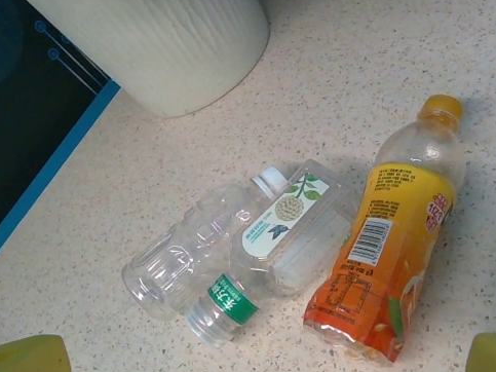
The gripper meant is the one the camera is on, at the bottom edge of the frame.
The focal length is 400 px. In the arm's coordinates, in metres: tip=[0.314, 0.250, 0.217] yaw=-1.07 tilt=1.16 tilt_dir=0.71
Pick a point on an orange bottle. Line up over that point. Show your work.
Orange bottle: pixel (392, 253)
Spot straight below the gripper: below the image
Offset right in the image ~ 0.018 m
Offset up in the image ~ 0.098 m
Image right, in the arm's axes = (cos(yaw), sin(yaw)) = (cos(-1.07), sin(-1.07)) = (0.480, -0.877)
Image up, in the arm's axes = (-sin(yaw), cos(yaw)) = (0.877, 0.480)
Move = offset right * image right + offset up * image up = 0.018 * (0.480, -0.877) + 0.098 * (0.877, 0.480) = (0.095, 0.031) m
New position = tip + move = (0.314, 0.250) + (0.095, 0.031) = (0.409, 0.281) m
Length of the move = sqrt(0.095**2 + 0.031**2) = 0.100 m
Lined up already (within 0.02 m)? 0.100 >= 0.02, so no
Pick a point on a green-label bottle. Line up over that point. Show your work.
Green-label bottle: pixel (279, 237)
Spot straight below the gripper: below the image
Offset right in the image ~ -0.056 m
Offset up in the image ~ 0.130 m
Image right, in the arm's axes = (cos(yaw), sin(yaw)) = (cos(-1.07), sin(-1.07)) = (0.480, -0.877)
Image up, in the arm's axes = (-sin(yaw), cos(yaw)) = (0.877, 0.480)
Move = offset right * image right + offset up * image up = -0.056 * (0.480, -0.877) + 0.130 * (0.877, 0.480) = (0.087, 0.112) m
New position = tip + move = (0.314, 0.250) + (0.087, 0.112) = (0.401, 0.362) m
Length of the move = sqrt(0.087**2 + 0.112**2) = 0.142 m
Lined up already (within 0.02 m)? 0.142 >= 0.02, so no
